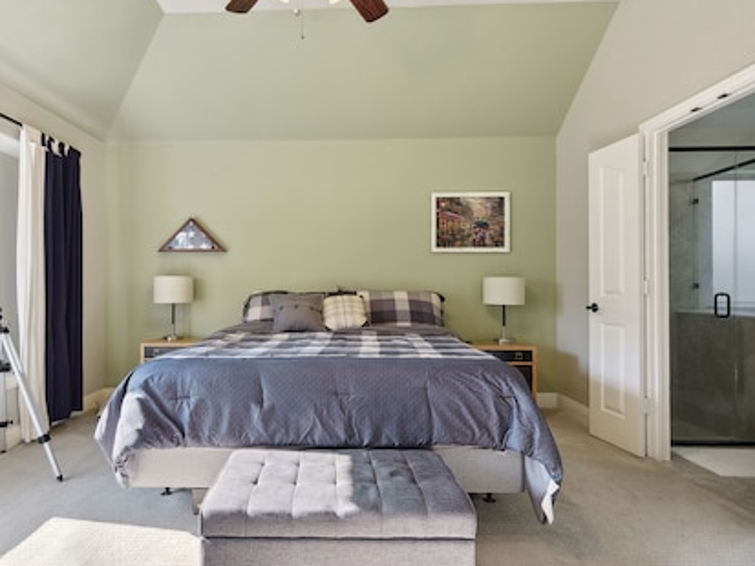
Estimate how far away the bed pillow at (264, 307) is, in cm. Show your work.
Edges: (247, 297), (288, 293)
Real span ≈ 35.2 cm
Apparent span = √((288 − 247)² + (297 − 293)²) = 41 px
Focal length ≈ 450 px
Depth = focal length × real span / apparent span = 450 × 35.2 / 41 = 386.3 cm
